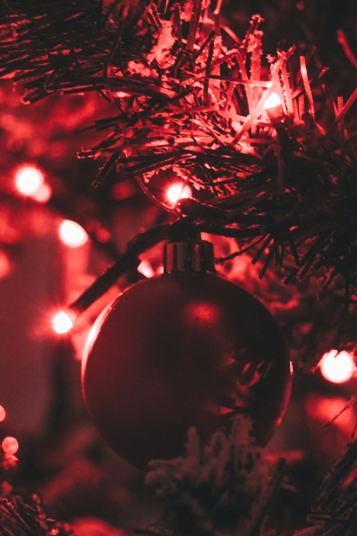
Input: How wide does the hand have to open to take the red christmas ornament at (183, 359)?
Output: ~5.6 cm
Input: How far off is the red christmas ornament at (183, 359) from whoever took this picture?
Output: ~17.9 cm
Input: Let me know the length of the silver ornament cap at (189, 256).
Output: ~1.5 cm
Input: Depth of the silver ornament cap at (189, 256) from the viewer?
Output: ~19.8 cm
